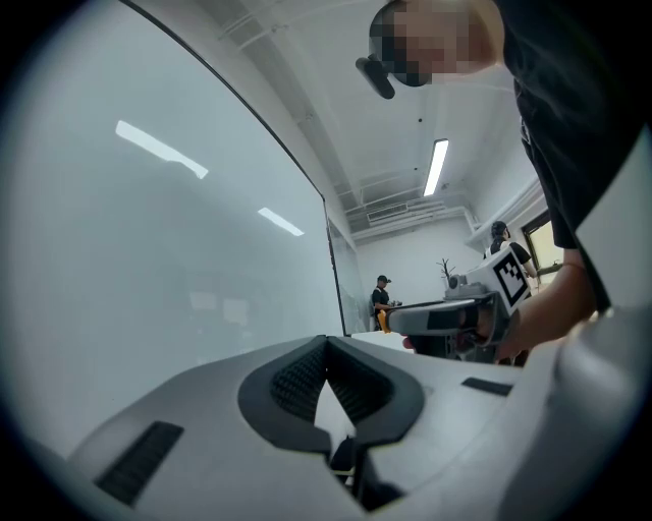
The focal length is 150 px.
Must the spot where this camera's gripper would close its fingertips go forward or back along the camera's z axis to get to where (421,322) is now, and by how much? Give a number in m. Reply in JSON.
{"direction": "forward", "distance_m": 0.034}

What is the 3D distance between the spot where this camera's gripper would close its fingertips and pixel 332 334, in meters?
0.351

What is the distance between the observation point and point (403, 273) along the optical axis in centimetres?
333.8

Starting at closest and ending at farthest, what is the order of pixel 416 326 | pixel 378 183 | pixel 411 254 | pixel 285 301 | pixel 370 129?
pixel 416 326, pixel 285 301, pixel 370 129, pixel 378 183, pixel 411 254

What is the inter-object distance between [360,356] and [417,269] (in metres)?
3.808

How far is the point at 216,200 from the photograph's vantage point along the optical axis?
0.576 ft

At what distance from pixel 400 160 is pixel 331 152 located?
4.194ft

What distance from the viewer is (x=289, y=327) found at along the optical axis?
0.264 meters

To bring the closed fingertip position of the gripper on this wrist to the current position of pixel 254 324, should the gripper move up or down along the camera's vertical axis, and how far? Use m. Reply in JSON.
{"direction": "down", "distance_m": 0.035}

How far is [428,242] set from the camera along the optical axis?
3284 mm

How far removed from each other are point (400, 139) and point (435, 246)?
8.141 feet

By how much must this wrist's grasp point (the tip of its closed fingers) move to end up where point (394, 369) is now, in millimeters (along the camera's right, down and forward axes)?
(24, -3, -52)

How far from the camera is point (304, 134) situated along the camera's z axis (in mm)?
1868

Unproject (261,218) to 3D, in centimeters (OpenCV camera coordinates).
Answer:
(-11.4, -7.6, 25.9)

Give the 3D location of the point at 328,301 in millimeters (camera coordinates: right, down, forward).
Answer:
(11, 123, 450)

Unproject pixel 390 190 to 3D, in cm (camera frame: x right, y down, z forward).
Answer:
(148.4, -158.0, 313.3)

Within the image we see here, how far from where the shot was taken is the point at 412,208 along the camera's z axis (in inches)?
125.63

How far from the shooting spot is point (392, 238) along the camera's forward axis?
3.682 meters

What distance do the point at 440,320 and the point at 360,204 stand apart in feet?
12.056

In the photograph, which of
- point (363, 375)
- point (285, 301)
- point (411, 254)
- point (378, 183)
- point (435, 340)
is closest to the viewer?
point (363, 375)

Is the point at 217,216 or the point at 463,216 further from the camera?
the point at 463,216

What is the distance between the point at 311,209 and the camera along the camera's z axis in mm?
494

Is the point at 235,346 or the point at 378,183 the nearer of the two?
the point at 235,346

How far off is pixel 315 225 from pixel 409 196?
12.335ft

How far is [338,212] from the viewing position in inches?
113.36

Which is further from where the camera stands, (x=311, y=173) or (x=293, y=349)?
(x=311, y=173)

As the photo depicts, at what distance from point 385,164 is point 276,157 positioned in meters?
2.858
